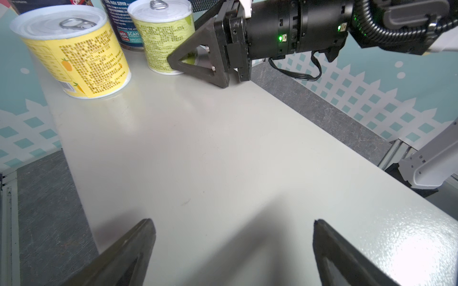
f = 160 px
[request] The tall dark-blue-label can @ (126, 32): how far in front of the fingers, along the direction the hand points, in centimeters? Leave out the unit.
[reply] 20.7
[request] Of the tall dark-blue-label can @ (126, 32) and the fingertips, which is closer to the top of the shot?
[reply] the tall dark-blue-label can @ (126, 32)
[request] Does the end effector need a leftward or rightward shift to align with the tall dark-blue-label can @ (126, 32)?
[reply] left
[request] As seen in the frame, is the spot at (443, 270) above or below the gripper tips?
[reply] below
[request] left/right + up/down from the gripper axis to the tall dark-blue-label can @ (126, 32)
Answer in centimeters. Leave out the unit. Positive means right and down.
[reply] (-14.7, -11.2)
